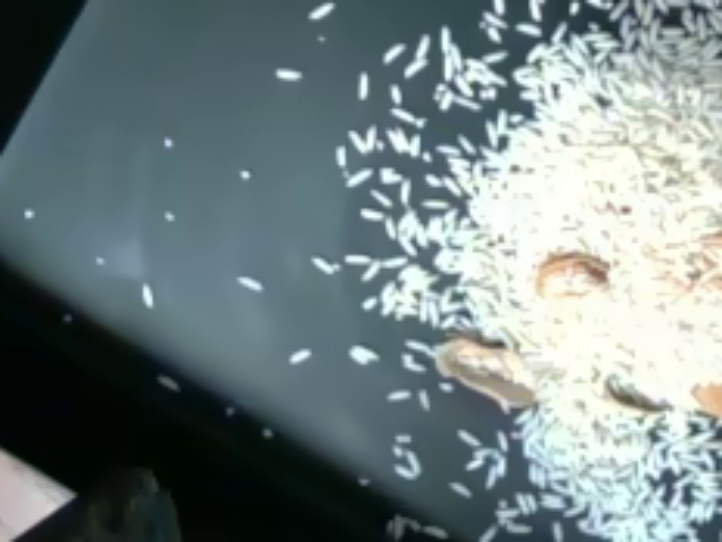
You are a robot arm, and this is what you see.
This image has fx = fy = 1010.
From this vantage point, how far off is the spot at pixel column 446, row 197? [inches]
10.0
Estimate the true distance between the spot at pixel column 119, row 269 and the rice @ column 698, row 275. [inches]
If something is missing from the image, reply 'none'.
5.8
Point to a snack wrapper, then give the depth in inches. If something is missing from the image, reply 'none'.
none
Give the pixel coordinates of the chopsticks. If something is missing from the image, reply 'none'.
none
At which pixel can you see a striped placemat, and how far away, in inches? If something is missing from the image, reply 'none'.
none
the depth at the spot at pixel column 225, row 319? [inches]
10.7
